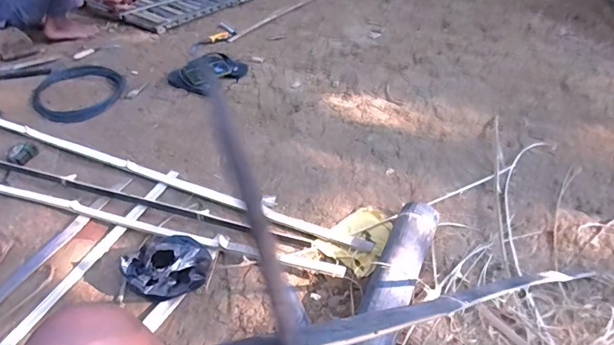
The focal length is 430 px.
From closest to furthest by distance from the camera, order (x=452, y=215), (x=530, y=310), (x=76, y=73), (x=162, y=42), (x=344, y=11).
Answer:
(x=530, y=310) < (x=452, y=215) < (x=76, y=73) < (x=162, y=42) < (x=344, y=11)

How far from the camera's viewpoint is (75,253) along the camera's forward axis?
1.066 m

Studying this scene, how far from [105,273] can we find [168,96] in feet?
2.513

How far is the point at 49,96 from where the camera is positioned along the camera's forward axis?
1.580 metres

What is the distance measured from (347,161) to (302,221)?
284 mm

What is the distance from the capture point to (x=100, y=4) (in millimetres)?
2216

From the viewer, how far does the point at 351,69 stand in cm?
178.7

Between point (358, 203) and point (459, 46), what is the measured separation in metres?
1.113

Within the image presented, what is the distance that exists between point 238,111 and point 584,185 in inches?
42.84

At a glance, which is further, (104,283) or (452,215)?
(452,215)

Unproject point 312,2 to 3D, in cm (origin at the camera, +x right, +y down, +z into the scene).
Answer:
(2.8, -93.4, 243.2)

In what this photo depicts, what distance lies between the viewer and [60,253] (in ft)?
3.500

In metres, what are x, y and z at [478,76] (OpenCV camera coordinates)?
(0.661, -0.370, 1.714)

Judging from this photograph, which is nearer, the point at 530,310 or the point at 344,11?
the point at 530,310

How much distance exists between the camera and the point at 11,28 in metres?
1.798

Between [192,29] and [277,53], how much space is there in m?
0.474

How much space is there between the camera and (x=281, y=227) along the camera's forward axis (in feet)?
3.669

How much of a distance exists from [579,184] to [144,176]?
1.235 metres

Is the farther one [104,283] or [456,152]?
[456,152]

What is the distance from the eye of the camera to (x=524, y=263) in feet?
3.350

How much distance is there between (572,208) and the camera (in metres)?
1.172

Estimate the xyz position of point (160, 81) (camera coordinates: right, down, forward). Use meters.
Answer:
(-0.569, -0.350, 1.679)

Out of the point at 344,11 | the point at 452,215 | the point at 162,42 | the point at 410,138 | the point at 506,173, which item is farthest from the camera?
the point at 344,11
